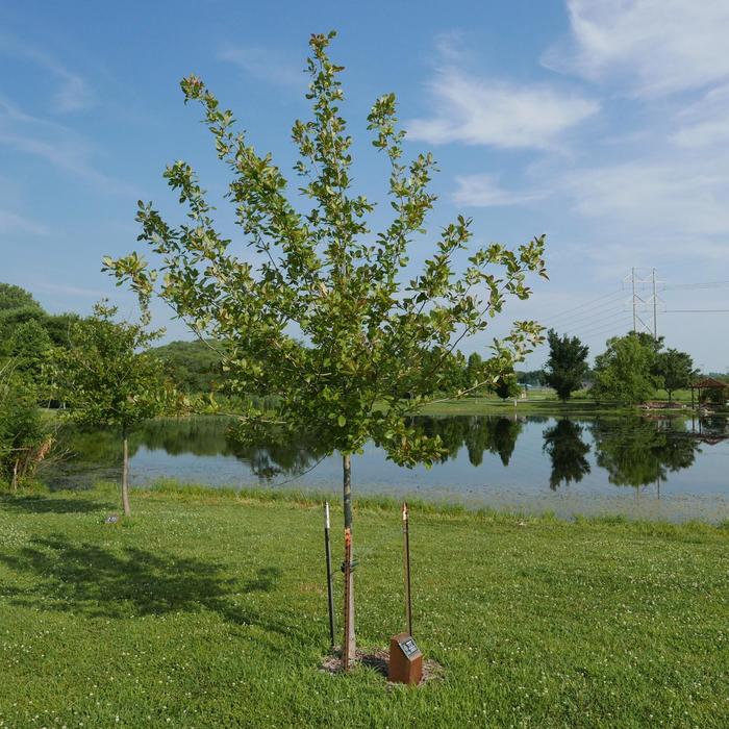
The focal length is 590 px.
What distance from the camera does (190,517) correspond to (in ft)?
56.5

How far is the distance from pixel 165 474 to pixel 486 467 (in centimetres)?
1850

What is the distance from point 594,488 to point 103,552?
22.6m

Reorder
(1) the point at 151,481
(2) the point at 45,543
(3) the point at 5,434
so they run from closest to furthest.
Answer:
1. (2) the point at 45,543
2. (3) the point at 5,434
3. (1) the point at 151,481

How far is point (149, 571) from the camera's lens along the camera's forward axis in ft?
36.1

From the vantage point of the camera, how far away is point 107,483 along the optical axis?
27297mm

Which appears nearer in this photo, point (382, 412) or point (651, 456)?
point (382, 412)

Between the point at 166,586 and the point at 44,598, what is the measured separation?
1.81 meters

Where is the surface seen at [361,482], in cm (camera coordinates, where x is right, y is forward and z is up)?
(-13, 2988, -597)

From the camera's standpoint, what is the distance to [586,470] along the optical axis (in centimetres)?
3394

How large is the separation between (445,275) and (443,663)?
4.41m

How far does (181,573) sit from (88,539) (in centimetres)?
410

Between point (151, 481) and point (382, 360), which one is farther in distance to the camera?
point (151, 481)

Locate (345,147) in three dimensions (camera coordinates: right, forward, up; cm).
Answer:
(-23, 702, 258)

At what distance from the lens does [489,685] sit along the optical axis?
20.0 feet

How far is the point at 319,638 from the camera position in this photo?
295 inches

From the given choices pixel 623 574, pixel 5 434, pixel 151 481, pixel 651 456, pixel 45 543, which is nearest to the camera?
pixel 623 574

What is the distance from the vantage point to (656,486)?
2831 centimetres

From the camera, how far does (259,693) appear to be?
5.97 metres

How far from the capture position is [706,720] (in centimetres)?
539

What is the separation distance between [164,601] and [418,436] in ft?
17.5

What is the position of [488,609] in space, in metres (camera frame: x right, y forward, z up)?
(1.82, 8.64, -3.58)

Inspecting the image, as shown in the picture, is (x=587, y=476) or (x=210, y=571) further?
(x=587, y=476)
